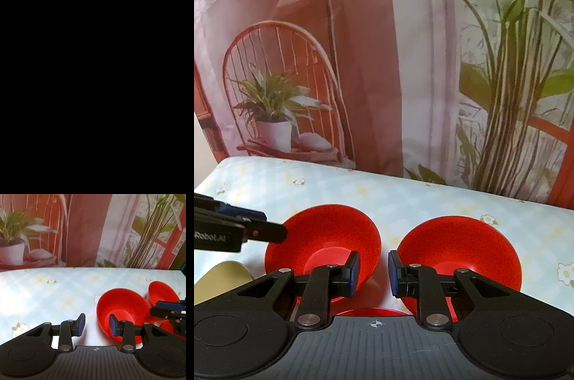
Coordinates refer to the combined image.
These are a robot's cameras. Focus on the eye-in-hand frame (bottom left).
- What's the extra depth of the spot at <68, 233> beyond the flowered tablecloth @ <34, 294>? A rough figure will do. Don't use digits.
- seven centimetres
- The spot at <136, 219> closer than 20 centimetres to the lens?
- nope
- How far back from the lens is the spot at <148, 234>? A rough figure will do. Don't use digits.
- thirty-three centimetres
- What's the depth to the spot at <35, 333>? A rough figure will do. Don't use digits.
- seven centimetres
- So how far away from us is the spot at <161, 291> in this picture? A rough figure will do. Don't use digits.
- twenty-seven centimetres
- Compute the norm of the vector from the flowered tablecloth @ <34, 294> to the spot at <161, 291>. A rough figure will do. Don't use digits.
- thirty-five centimetres
- Estimate depth: the spot at <103, 269>. A rough figure will do. Don't use digits.
- thirty-five centimetres
- Quick one: depth of the spot at <115, 213>? A rough figure will do. Don't use digits.
- twenty-seven centimetres
